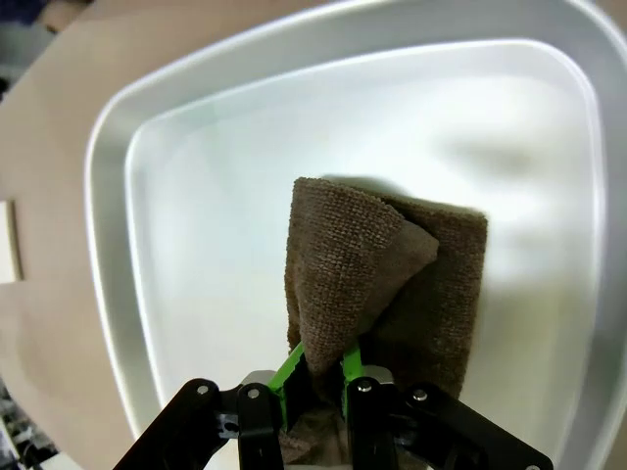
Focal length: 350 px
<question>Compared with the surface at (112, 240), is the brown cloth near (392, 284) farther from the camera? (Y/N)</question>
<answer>N</answer>
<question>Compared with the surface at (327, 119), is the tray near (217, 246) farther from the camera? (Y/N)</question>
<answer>Y</answer>
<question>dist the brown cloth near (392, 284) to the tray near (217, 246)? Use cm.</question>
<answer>I'd say 10.5 centimetres.</answer>
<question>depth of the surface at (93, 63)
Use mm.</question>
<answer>The depth is 230 millimetres.</answer>
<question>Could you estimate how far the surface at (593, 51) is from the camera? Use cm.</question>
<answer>Roughly 8.8 centimetres from the viewpoint.</answer>
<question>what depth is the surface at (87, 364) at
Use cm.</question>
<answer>Its depth is about 29.6 centimetres.</answer>
